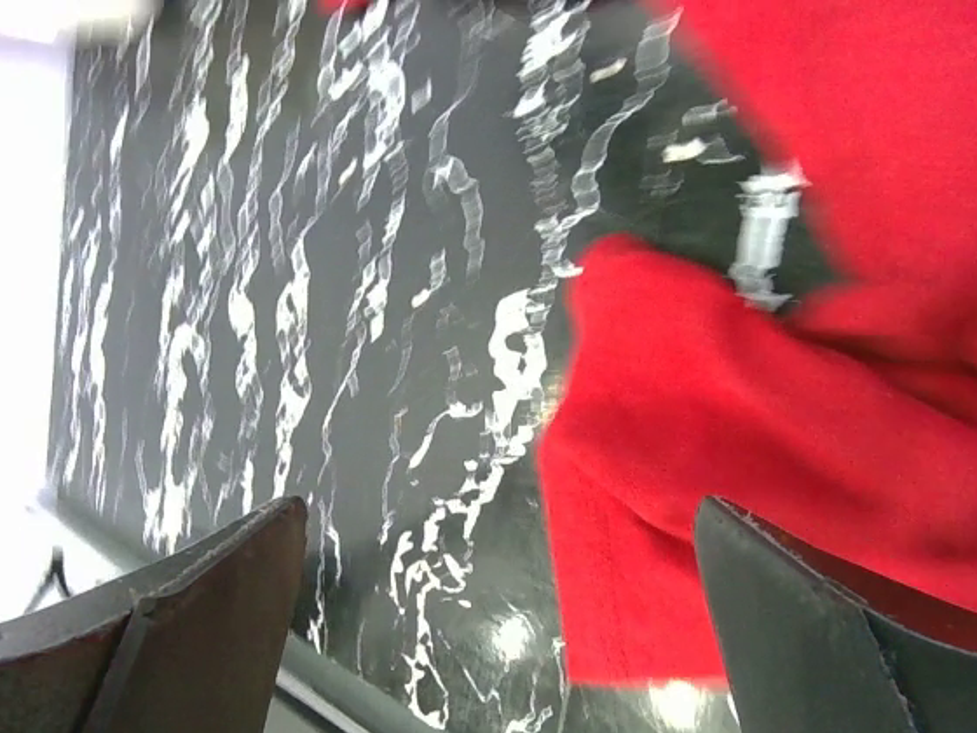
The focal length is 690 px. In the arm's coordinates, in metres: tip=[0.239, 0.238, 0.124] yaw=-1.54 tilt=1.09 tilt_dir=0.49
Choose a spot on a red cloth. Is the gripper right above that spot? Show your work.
Red cloth: pixel (880, 423)
Going straight down, the gripper lands at: (671, 498)
Gap right in the picture ≈ 0.062 m
Gap up in the picture ≈ 0.020 m
Picture right, in the arm's axes = (cos(yaw), sin(yaw)) = (cos(-1.54), sin(-1.54)) = (0.031, -1.000)
Picture up, in the arm's axes = (-sin(yaw), cos(yaw)) = (1.000, 0.031)
Move = gap right × picture right + gap up × picture up = 0.062 × (0.031, -1.000) + 0.020 × (1.000, 0.031) = (0.022, -0.061) m
Target = tip + move = (0.239, 0.238) + (0.022, -0.061) = (0.261, 0.177) m
Distance to move = √(0.022² + (-0.061)²) = 0.065 m
Lined up (within 0.02 m)? 0.065 ≥ 0.02, so no
